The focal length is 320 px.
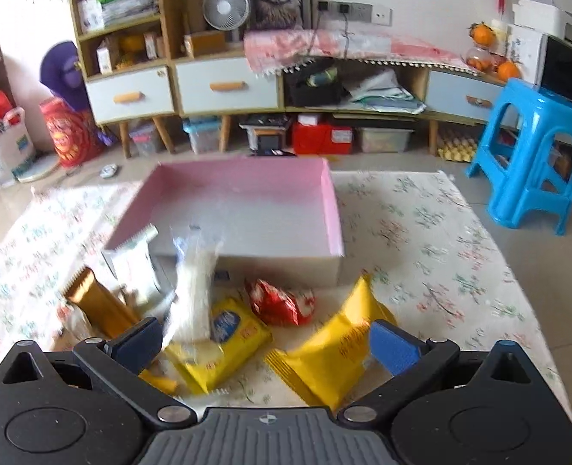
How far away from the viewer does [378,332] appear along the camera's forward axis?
118mm

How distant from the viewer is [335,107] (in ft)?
3.531

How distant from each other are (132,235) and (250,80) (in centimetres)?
85.8

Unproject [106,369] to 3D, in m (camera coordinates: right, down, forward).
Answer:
(-0.046, 0.035, 0.067)

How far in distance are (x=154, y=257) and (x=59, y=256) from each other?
20.3 cm

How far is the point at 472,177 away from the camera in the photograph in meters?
1.113

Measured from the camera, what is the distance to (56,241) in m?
0.387

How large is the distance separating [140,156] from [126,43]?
0.513m

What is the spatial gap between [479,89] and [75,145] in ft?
5.729

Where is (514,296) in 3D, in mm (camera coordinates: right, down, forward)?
(270, 71, 297)

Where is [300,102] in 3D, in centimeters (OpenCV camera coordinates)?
(5.6, -46.5, 107.7)

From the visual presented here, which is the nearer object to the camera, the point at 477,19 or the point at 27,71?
the point at 477,19

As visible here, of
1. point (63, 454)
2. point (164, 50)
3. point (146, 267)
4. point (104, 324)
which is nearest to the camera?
point (63, 454)

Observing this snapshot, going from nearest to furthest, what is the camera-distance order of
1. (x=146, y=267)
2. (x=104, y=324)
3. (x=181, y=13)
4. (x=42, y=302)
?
(x=104, y=324) → (x=146, y=267) → (x=42, y=302) → (x=181, y=13)

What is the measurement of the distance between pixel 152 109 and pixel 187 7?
0.427m

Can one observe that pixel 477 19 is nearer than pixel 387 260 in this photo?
No

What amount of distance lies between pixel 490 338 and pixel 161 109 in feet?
3.974

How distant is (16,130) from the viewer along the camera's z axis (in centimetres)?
113.9

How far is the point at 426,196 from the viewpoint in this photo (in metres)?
0.450

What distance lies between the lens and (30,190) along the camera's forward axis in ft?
3.806

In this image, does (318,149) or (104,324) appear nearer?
(104,324)

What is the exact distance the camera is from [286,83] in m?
1.043

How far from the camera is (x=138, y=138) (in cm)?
121.3
